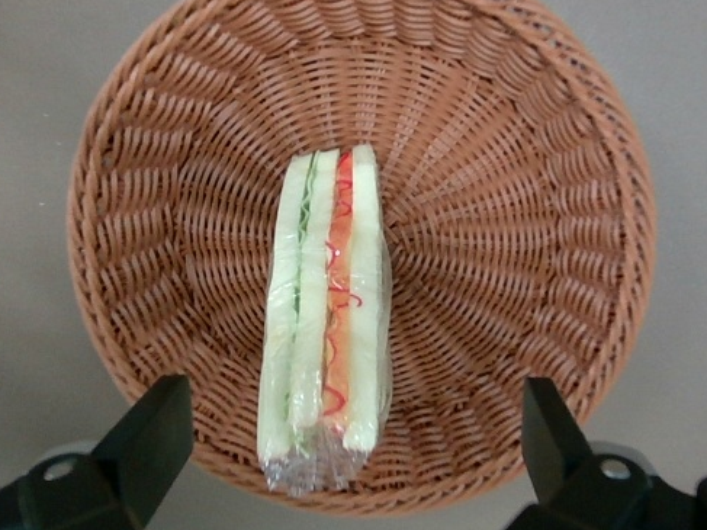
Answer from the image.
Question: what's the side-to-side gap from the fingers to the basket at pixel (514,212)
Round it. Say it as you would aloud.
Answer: Eight centimetres to the right

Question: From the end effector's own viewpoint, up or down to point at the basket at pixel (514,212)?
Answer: Up

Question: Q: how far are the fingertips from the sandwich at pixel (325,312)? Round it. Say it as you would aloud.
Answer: Eight centimetres

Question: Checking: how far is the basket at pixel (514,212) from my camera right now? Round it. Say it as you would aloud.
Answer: Thirty-one centimetres

